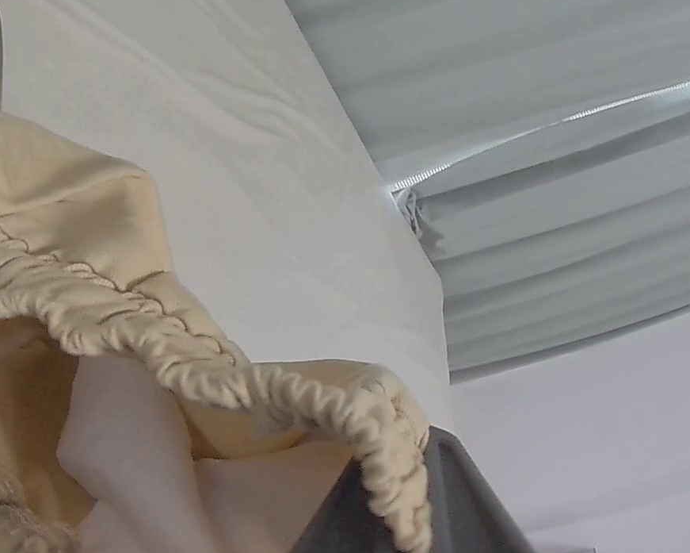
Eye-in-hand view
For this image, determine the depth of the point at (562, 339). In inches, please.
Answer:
Close to 77.9 in.
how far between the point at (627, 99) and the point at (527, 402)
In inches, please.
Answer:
It comes to 62.5 in.
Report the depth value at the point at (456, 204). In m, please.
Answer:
About 1.441 m.
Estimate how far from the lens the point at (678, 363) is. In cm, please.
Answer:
169.1 cm.
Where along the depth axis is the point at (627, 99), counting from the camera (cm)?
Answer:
That's 104.4 cm.
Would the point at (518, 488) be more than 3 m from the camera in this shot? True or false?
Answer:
False.
